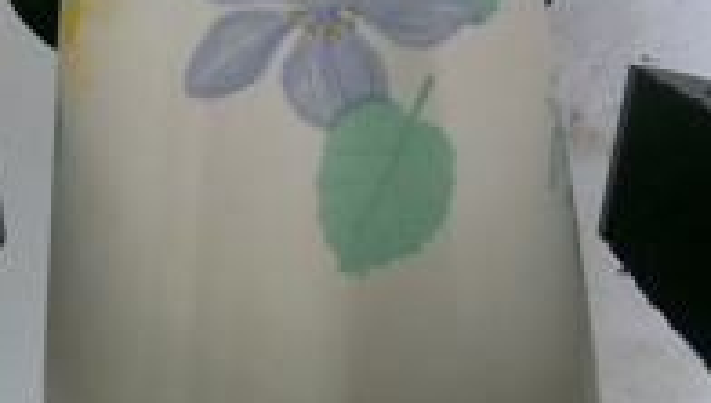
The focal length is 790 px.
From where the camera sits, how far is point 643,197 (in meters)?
0.10

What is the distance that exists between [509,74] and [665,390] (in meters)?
0.17

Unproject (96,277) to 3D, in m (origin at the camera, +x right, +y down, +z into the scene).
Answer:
(-0.022, 0.006, 0.065)

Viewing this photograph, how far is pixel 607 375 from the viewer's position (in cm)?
21.6

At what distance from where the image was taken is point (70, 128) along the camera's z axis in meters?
0.07

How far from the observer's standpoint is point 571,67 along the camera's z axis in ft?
0.74

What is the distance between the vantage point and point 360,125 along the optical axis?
0.06 meters

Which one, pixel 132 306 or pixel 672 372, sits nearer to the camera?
pixel 132 306

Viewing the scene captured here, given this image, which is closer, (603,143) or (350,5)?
(350,5)

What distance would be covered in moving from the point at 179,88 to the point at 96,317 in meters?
0.02

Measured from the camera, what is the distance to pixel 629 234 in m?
0.10

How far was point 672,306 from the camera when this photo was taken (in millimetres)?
93

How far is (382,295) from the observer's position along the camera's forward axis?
2.43 inches

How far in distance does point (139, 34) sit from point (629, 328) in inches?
7.17

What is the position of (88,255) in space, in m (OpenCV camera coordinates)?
(-0.023, 0.005, 0.065)

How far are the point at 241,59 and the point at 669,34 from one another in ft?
0.64

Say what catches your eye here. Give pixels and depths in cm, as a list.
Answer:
- cup (266, 176): 6.2 cm
